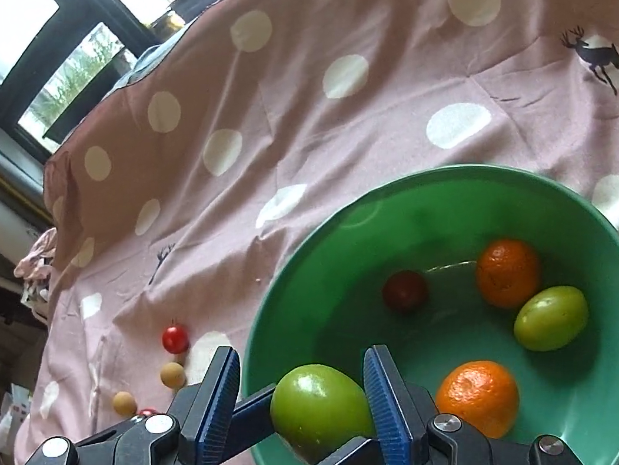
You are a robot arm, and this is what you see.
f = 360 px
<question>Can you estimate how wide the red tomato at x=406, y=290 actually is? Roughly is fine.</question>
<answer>Somewhere near 3 centimeters.</answer>
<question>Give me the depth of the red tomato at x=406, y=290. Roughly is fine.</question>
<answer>The camera is 23 centimeters from the red tomato at x=406, y=290.</answer>
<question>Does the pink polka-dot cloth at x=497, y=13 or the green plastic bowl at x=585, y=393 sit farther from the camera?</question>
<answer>The pink polka-dot cloth is further away.</answer>
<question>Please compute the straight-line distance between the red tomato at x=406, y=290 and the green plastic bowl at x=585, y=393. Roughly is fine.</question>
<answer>Roughly 13 centimeters.</answer>
